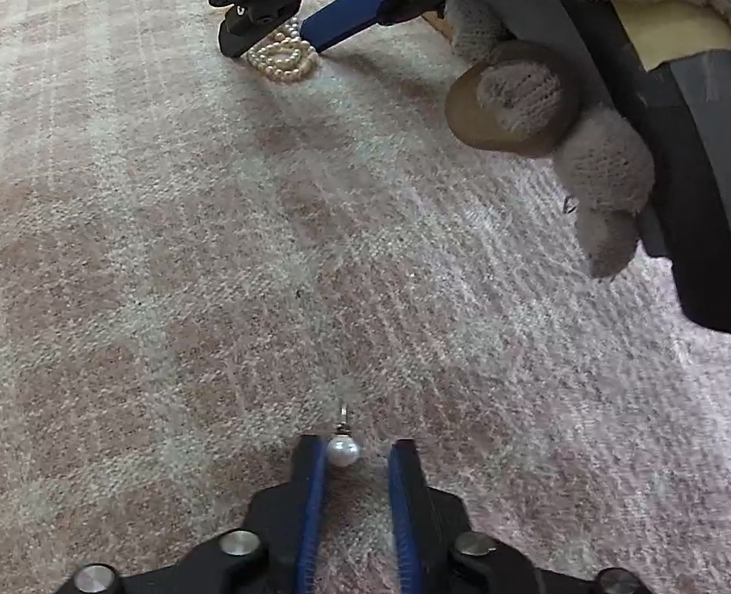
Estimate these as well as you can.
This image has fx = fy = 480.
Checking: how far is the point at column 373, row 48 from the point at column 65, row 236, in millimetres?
156 mm.

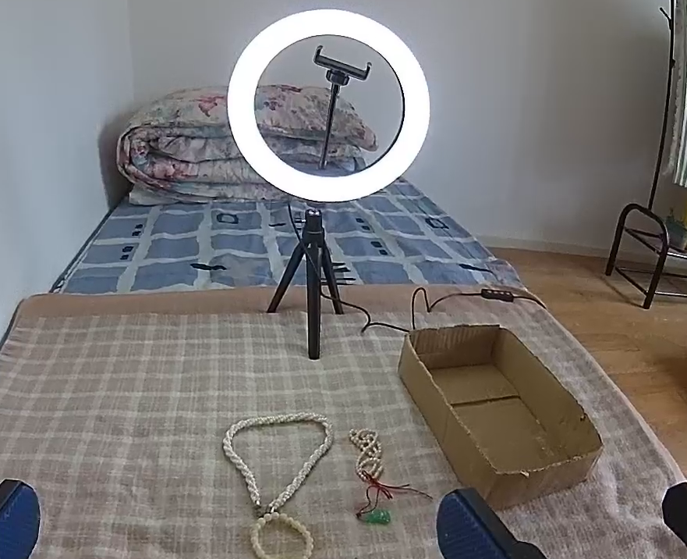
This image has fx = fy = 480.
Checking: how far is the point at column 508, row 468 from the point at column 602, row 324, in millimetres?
1388 mm.

